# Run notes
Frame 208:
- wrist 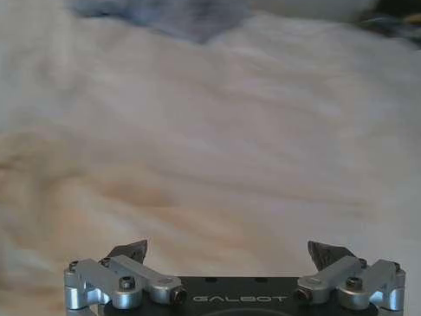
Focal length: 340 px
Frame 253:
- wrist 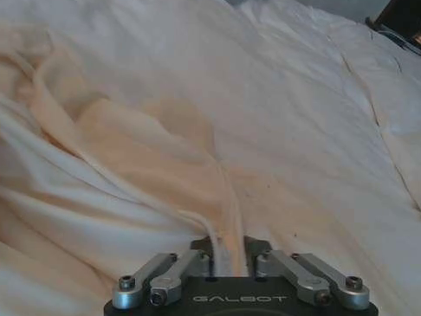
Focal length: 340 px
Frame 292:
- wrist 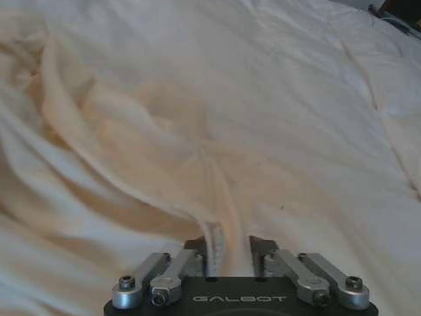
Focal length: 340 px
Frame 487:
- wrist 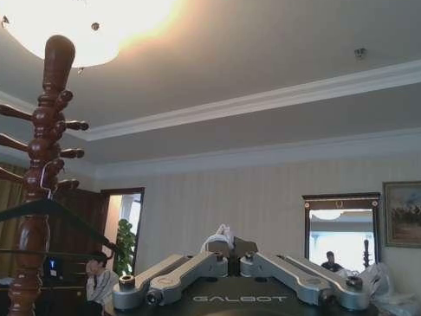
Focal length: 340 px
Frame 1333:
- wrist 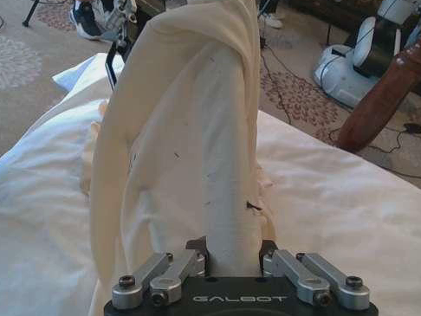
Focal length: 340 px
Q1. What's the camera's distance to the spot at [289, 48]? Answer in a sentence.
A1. The distance between the lens and the spot at [289, 48] is 2.839 m.

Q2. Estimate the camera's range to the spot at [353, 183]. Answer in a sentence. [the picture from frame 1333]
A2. From the lens, the spot at [353, 183] is about 0.765 m away.

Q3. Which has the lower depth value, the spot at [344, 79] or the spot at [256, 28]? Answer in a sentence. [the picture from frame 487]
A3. Of the two, the spot at [344, 79] and the spot at [256, 28], the one nearest the camera is the spot at [256, 28].

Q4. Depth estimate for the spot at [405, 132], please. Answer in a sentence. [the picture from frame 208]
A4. The camera is separated from the spot at [405, 132] by 0.694 m.

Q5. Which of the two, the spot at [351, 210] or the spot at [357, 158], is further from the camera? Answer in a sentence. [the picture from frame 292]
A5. Between the spot at [351, 210] and the spot at [357, 158], the one lying at greater depth is the spot at [357, 158].

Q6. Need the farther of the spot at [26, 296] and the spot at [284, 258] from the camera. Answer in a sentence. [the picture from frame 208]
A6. Measured from the camera, the farther of the spot at [26, 296] and the spot at [284, 258] is the spot at [284, 258].

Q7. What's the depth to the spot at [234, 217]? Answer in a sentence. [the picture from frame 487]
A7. In camera coordinates, the spot at [234, 217] has a depth of 4.042 m.

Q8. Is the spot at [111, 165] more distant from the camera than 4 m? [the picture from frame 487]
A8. Yes.

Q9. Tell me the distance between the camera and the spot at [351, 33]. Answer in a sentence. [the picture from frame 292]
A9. By my estimate, the spot at [351, 33] is 1.032 m from the camera.

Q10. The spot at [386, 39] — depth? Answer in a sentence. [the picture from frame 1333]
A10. The estimated depth of the spot at [386, 39] from the camera is 2.295 m.

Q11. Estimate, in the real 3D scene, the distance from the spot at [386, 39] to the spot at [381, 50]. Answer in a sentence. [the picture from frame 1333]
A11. From the spot at [386, 39] to the spot at [381, 50] it is 0.145 m.

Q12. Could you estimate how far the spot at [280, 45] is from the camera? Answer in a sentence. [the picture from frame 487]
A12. The distance from the camera to the spot at [280, 45] is 2.370 m.

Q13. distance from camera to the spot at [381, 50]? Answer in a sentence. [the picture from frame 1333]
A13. From the lens, the spot at [381, 50] is about 2.219 m away.

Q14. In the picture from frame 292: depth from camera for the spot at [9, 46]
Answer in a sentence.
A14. The spot at [9, 46] sits 0.277 m from the camera.

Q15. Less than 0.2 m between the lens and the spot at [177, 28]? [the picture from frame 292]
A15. No.

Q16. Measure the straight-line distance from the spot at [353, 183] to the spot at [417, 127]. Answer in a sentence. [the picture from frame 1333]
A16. The distance separating the spot at [353, 183] and the spot at [417, 127] is roughly 2.257 m.

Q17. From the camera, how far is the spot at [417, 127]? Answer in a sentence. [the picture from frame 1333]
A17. The image puts the spot at [417, 127] at a depth of 2.602 m.

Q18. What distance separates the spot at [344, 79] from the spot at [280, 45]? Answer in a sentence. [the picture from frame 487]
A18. Going straight from the spot at [344, 79] to the spot at [280, 45] covers 0.676 m.

